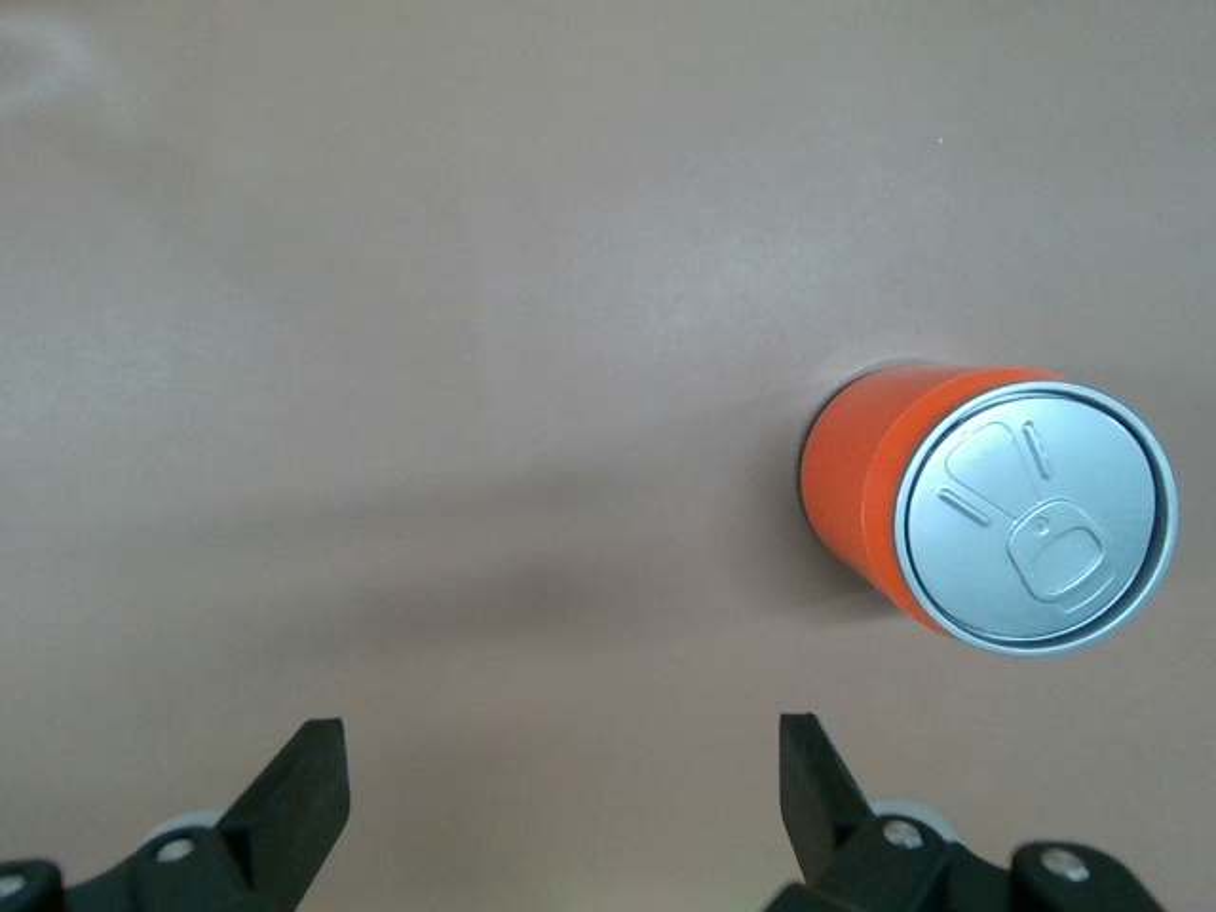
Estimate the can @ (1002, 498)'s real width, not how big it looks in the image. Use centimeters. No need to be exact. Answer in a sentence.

Width-wise, the can @ (1002, 498) comes in at 16 cm.

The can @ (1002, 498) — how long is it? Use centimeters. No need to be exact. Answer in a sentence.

Taking its longest dimension, the can @ (1002, 498) measures about 25 cm.

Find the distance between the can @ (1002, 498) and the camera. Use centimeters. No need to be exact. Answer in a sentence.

From the lens, the can @ (1002, 498) is about 43 cm away.

